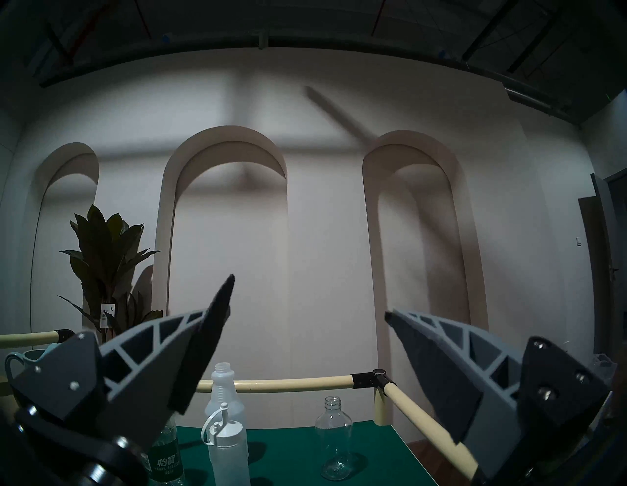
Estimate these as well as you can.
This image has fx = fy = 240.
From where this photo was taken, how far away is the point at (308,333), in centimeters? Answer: 133.8
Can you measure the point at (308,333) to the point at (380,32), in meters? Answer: 4.271
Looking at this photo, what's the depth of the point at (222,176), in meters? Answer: 1.678
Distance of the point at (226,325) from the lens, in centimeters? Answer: 147.8
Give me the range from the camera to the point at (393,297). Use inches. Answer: 63.2
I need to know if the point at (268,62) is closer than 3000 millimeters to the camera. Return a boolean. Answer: True
